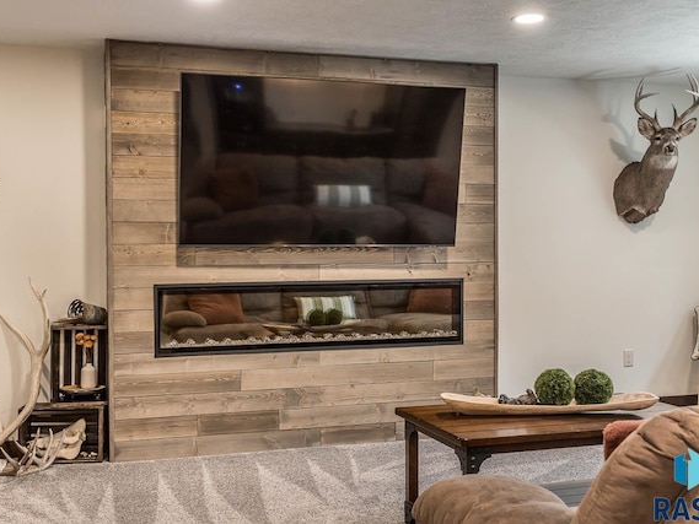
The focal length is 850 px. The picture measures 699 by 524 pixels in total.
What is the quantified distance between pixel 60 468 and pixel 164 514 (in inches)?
41.2

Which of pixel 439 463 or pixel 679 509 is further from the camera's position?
pixel 439 463

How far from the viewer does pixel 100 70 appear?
4933 millimetres

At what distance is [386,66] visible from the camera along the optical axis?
204 inches

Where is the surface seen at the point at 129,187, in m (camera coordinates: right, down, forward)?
(-1.22, -0.42, 4.71)

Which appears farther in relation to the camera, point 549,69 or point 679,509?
point 549,69

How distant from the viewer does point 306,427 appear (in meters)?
5.07

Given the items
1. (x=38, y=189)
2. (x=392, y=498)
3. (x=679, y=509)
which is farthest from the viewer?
(x=38, y=189)

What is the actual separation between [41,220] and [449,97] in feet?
8.27

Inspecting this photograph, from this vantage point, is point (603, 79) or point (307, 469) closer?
point (307, 469)

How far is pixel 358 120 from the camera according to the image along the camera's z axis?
5005 mm

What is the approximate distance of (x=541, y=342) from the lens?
5.87 metres

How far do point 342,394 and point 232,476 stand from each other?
970 mm

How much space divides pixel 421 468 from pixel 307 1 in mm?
2476

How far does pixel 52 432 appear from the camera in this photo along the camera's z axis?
4707mm

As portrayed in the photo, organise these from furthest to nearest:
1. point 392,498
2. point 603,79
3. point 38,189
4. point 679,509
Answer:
1. point 603,79
2. point 38,189
3. point 392,498
4. point 679,509

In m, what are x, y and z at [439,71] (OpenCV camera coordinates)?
(0.56, -1.19, 5.29)

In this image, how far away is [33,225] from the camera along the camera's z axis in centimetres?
487

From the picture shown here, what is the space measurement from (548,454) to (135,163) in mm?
2886

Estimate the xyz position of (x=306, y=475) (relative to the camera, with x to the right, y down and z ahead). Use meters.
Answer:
(-0.23, 1.12, 4.44)

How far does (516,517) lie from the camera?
223cm

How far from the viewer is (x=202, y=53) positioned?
4811 millimetres

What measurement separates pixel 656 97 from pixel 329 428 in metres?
3.34
